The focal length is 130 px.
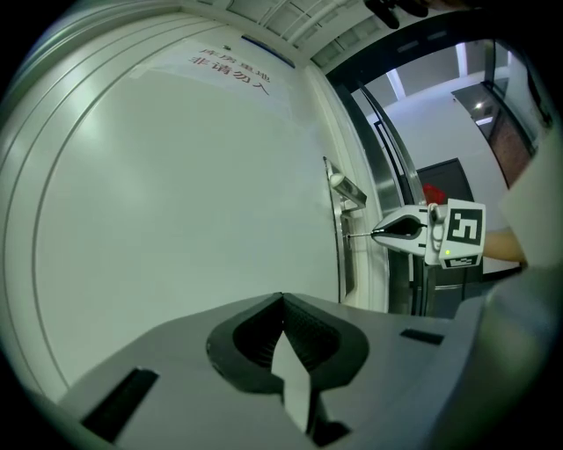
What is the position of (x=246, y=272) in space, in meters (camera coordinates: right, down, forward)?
(-0.041, 0.052, 0.139)

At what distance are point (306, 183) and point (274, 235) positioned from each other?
0.412 feet

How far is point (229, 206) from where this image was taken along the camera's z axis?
0.141 metres

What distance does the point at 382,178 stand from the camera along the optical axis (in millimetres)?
540

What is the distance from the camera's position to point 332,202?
0.282 metres

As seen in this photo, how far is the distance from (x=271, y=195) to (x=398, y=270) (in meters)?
0.608

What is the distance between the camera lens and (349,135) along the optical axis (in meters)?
0.395

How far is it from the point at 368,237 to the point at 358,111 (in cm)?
91.4

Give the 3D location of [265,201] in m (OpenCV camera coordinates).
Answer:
(-0.025, -0.032, 0.173)

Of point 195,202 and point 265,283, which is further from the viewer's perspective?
point 265,283

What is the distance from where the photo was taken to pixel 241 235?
0.144 metres

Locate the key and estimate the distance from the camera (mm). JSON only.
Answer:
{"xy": [353, 235], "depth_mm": 295}

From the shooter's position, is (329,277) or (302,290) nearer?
(302,290)

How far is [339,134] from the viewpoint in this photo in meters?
0.385

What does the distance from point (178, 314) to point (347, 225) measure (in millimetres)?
331

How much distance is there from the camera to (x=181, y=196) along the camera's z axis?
0.364 feet

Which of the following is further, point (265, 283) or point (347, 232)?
point (347, 232)

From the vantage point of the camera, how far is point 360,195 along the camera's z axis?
21.8 centimetres
